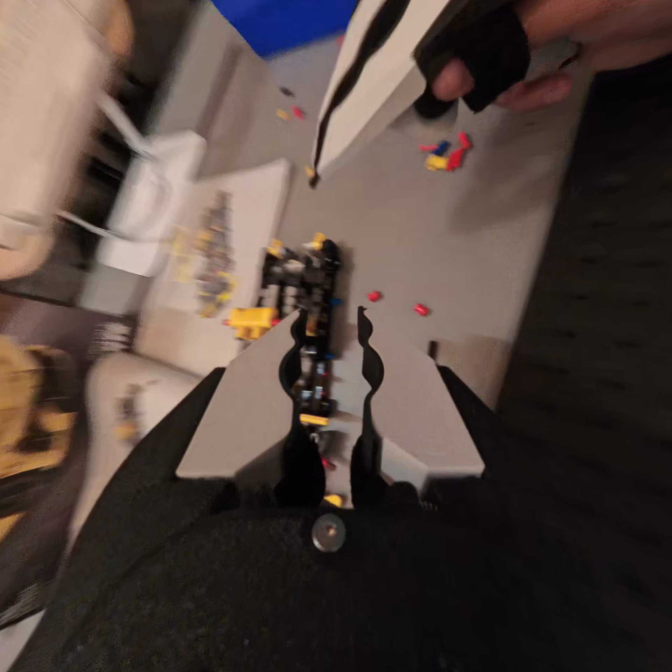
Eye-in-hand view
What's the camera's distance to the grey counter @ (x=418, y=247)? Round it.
9 inches
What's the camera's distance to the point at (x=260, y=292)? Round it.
10 inches
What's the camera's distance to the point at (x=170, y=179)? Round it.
17 inches
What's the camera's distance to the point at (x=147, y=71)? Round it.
83 inches
